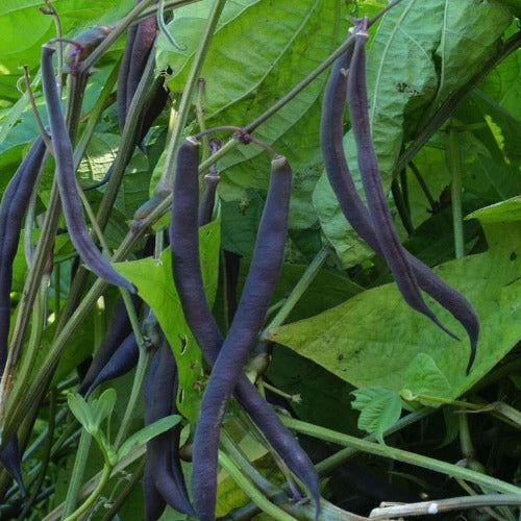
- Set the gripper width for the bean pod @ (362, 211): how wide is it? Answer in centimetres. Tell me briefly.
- About 0.7 cm.
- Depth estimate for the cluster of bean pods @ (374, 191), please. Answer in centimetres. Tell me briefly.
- About 55.2 cm from the camera.
